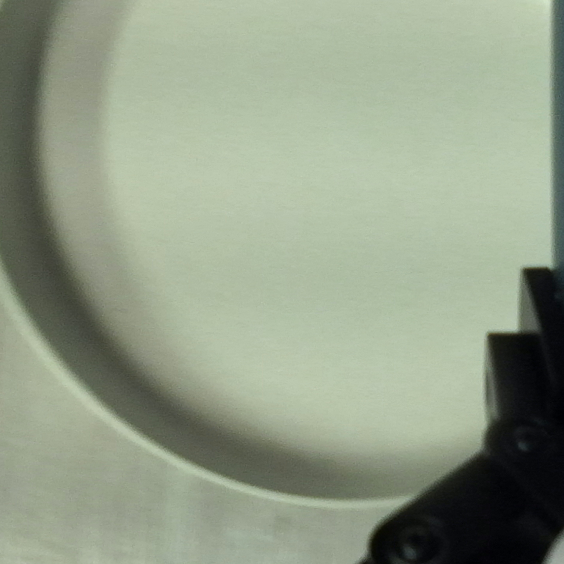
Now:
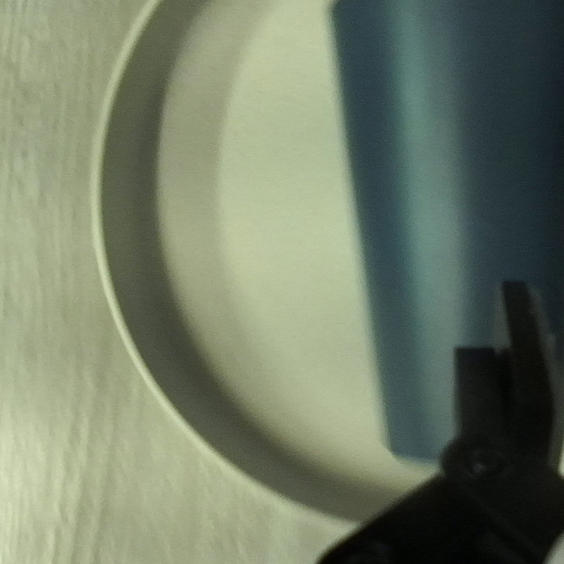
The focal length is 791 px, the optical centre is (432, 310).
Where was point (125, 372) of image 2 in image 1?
[3, 324]
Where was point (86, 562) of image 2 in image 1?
out of view
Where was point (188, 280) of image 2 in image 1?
[75, 227]
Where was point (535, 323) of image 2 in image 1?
on the gripper
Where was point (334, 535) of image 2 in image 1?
[237, 503]
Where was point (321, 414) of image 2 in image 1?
[222, 369]
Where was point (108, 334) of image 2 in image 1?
out of view
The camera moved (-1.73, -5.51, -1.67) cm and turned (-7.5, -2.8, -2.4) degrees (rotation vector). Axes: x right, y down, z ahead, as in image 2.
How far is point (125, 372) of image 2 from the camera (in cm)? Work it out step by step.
Same point in image 1: (3, 324)
Lens distortion: small
Without the rotation = (3, 324) rotated by (7.5, 2.8, 2.4) degrees = (51, 204)
Shift in y = 204 - 372 = -168 px
Pixels from centre = 204 - 310 = -106 px
Depth = (focal length * move down - pixels from centre * move ahead) / shift = (791 * (-5.51) - (-106) * (-1.67)) / (-168) = (-4358.41 - 177.02) / (-168) = -4535.43 / (-168) = 27.0 cm
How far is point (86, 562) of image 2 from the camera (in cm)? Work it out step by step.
Same point in image 1: out of view, so can't triangulate
Estimated depth ~ 26.9 cm
